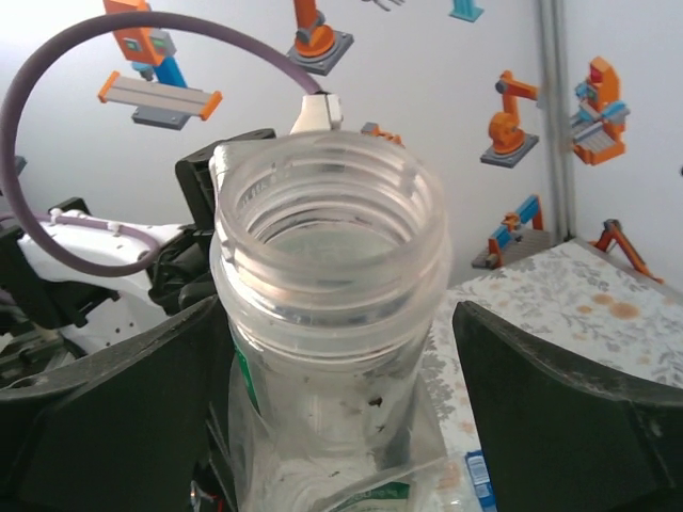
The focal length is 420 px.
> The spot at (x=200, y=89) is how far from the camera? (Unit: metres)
~0.684 metres.
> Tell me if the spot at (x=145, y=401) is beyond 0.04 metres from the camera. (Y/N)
Y.
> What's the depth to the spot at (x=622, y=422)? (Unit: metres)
~0.060 metres.
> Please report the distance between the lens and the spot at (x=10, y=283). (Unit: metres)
~0.424 metres.
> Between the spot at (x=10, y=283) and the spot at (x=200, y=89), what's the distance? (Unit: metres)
~0.411 metres.
